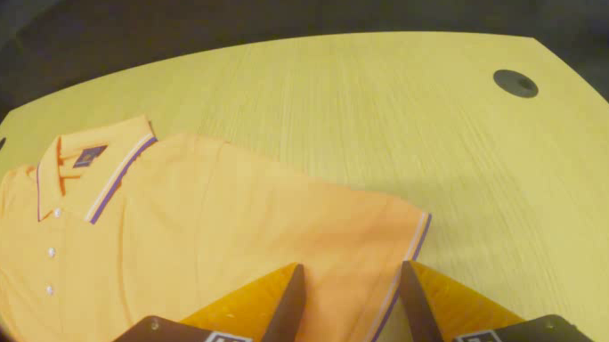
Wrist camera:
Prompt: Distance from camera: which is greater, the sleeve at (351, 265) or the spot at (333, 205)? Format: JSON
Response: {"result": "spot at (333, 205)"}

Prompt: What's the distance to the wooden table at (493, 176) from the camera position in inches? No need to be exact. Format: JSON
Response: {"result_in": 6}

Prompt: How far back from the lens is the orange polo shirt at (182, 239) in inches? No need to be exact. Format: JSON
Response: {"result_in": 6}

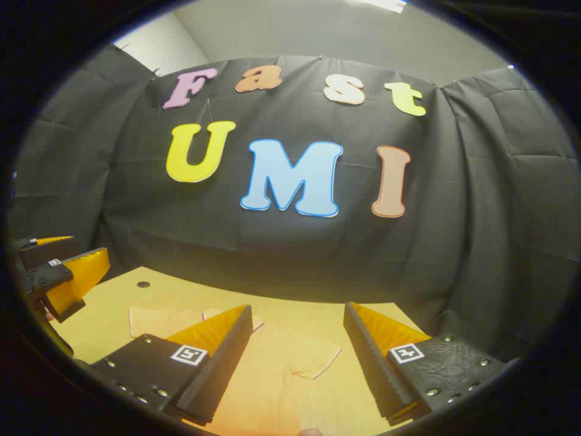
Prompt: Distance from camera: which is greater, the spot at (216, 145) or the spot at (287, 363)? Format: JSON
Response: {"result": "spot at (216, 145)"}

Prompt: What's the distance to the spot at (353, 365) from the camera position in inches? No need to be exact. Format: JSON
Response: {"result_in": 12}

Prompt: How far back from the lens is the spot at (155, 318) in inches? No need to be exact. Format: JSON
Response: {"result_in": 14}

